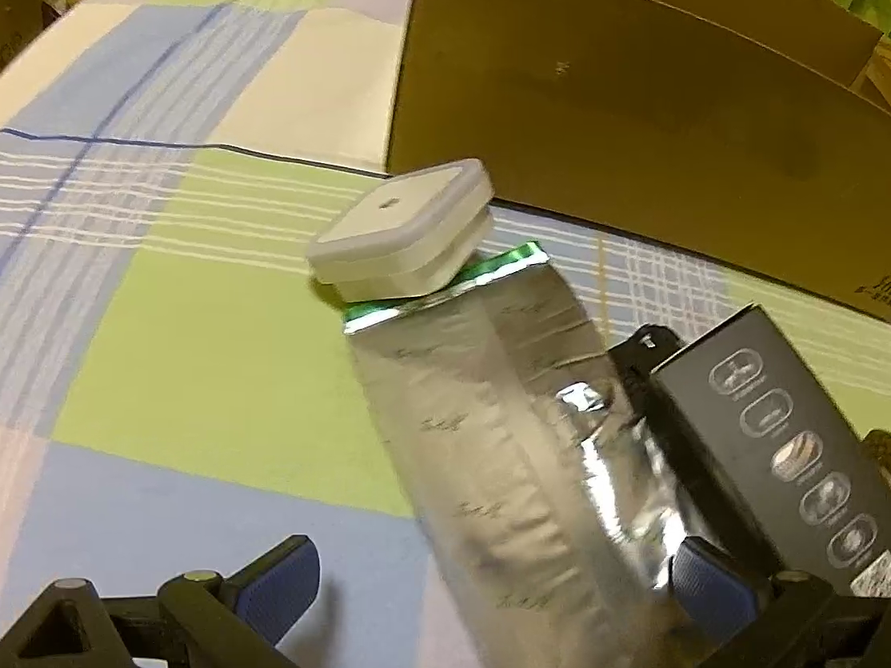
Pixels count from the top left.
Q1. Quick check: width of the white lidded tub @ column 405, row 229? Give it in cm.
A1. About 7.3 cm.

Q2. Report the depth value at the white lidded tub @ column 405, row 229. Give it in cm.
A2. I'd say 20.0 cm.

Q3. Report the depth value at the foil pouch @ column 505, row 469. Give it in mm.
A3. Close to 178 mm.

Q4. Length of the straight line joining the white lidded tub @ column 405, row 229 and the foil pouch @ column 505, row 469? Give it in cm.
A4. Somewhere around 9.0 cm.

